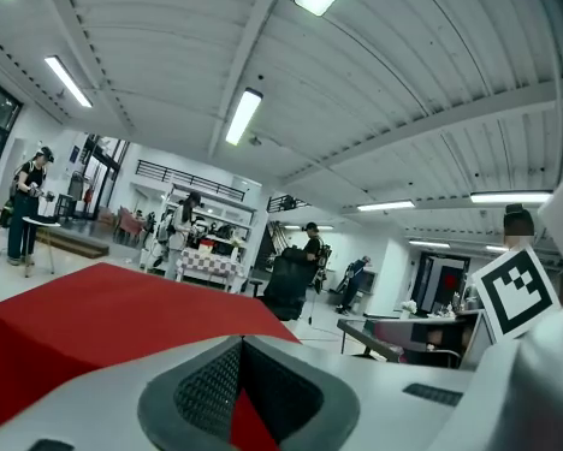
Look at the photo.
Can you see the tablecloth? yes
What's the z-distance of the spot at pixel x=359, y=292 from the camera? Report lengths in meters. 4.86
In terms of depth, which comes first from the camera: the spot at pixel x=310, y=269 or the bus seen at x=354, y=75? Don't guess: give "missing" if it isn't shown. missing
